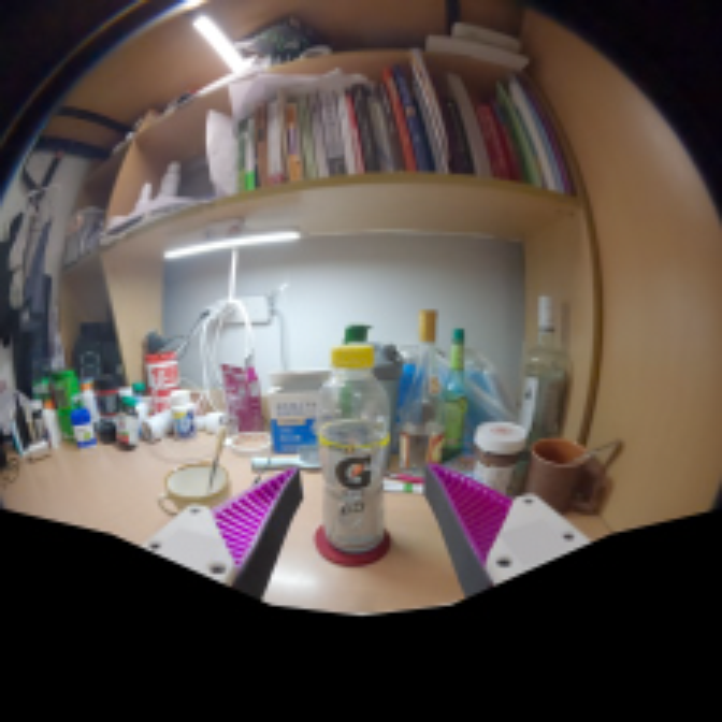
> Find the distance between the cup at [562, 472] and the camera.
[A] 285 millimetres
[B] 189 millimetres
[A] 285 millimetres
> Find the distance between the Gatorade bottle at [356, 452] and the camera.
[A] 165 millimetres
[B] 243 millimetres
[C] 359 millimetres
[B] 243 millimetres
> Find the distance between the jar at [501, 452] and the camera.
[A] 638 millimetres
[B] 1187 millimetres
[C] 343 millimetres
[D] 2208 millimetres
[C] 343 millimetres
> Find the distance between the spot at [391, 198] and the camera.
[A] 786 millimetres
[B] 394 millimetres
[B] 394 millimetres
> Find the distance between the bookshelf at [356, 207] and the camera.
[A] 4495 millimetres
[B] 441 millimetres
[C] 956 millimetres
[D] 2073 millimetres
[B] 441 millimetres
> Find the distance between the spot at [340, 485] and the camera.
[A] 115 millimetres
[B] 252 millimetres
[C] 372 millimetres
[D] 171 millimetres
[B] 252 millimetres
